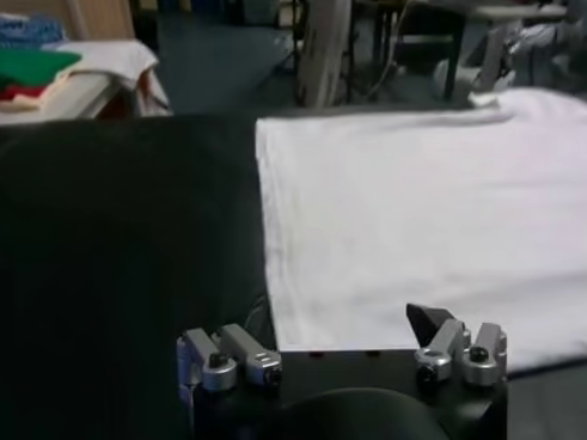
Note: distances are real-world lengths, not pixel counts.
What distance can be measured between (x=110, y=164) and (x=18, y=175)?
0.313 feet

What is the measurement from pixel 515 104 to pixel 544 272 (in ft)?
1.273

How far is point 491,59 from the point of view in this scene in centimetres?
162.0

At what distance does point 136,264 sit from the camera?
32.6cm

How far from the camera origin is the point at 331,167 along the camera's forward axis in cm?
44.3

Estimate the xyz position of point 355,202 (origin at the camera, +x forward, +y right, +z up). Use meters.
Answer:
(0.385, 0.062, 0.017)

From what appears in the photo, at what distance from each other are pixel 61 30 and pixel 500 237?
112.0 centimetres

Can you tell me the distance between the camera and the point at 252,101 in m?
3.109

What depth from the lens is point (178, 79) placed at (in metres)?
3.649

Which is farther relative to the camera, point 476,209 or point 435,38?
point 435,38

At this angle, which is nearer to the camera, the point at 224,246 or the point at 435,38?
the point at 224,246

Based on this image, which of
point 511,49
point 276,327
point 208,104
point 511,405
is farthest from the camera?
point 208,104

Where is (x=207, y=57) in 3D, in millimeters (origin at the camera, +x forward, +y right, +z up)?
(4296, -921, 1743)

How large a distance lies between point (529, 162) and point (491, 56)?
4.763 ft

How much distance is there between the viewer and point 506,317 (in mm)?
259

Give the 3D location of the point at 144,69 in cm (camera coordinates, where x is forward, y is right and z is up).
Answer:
(108.0, -39.9, 40.2)

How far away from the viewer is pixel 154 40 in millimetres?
4740

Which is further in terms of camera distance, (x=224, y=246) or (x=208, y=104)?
(x=208, y=104)

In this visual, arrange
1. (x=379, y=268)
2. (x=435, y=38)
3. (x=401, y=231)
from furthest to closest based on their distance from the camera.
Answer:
(x=435, y=38)
(x=401, y=231)
(x=379, y=268)

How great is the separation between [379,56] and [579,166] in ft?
6.227

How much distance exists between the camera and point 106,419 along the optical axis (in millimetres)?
223

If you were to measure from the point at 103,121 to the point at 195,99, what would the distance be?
277.6 centimetres

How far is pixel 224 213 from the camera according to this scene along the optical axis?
0.380 metres
